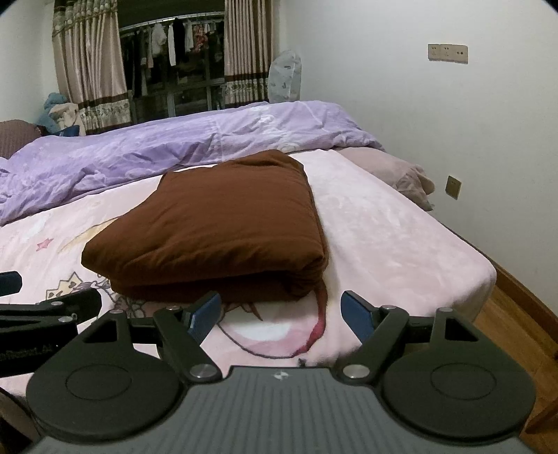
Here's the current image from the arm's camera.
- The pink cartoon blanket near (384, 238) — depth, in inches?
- 15.1 inches
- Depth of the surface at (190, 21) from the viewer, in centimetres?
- 221.0 centimetres
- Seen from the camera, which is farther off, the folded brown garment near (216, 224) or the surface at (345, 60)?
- The surface at (345, 60)
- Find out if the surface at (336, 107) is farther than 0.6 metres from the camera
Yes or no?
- Yes
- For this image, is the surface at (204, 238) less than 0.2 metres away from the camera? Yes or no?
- No
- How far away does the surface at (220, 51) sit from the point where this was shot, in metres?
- 2.625 metres
